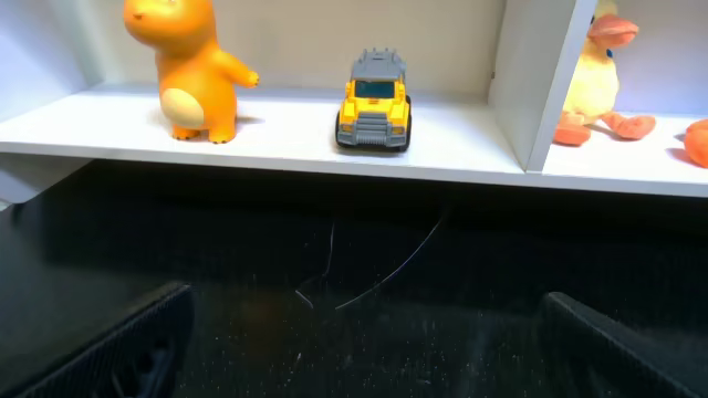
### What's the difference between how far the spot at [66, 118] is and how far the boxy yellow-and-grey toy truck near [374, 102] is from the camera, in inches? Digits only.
4.0

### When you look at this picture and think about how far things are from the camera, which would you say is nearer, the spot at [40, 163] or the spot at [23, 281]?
spot at [23, 281]

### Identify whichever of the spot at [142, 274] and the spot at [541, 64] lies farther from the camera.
spot at [142, 274]

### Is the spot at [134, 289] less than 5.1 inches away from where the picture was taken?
Nope

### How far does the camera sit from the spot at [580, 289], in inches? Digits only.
11.6

